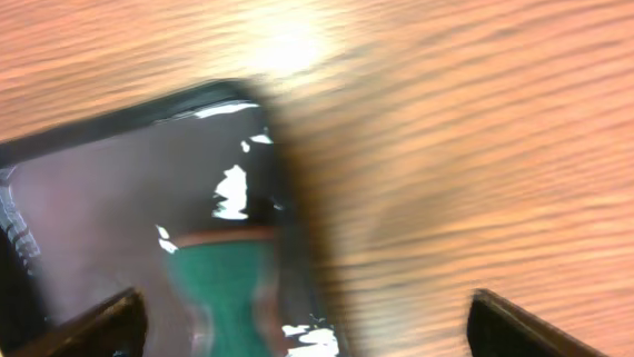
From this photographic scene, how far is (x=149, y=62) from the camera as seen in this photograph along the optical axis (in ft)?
0.670

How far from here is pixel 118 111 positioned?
208mm

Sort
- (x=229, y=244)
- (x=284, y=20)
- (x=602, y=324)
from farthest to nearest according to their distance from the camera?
1. (x=602, y=324)
2. (x=229, y=244)
3. (x=284, y=20)

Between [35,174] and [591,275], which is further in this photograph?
[591,275]

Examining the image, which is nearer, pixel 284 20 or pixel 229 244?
pixel 284 20

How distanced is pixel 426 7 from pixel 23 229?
0.903ft

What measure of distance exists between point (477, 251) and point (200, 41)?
0.212 m

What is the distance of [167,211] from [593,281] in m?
0.276

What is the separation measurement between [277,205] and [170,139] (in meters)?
0.074

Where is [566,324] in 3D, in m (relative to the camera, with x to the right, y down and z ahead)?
(0.166, 0.097, 0.244)

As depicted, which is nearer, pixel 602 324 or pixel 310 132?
pixel 310 132

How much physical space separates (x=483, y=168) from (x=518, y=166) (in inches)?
0.86

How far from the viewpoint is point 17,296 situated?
0.682 ft

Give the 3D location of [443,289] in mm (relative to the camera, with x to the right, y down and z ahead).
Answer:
(82, 72, 237)

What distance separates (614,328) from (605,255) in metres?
0.054

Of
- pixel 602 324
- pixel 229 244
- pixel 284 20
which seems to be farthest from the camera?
pixel 602 324

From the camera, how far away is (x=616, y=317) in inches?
9.62

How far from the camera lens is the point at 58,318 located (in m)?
0.228

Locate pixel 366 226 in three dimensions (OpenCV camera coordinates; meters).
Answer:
(0.031, 0.030, 0.227)

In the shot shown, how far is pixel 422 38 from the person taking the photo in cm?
20.7

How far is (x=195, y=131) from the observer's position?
209mm

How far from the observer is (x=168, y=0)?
0.198 metres

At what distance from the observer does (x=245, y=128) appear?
20.9 cm
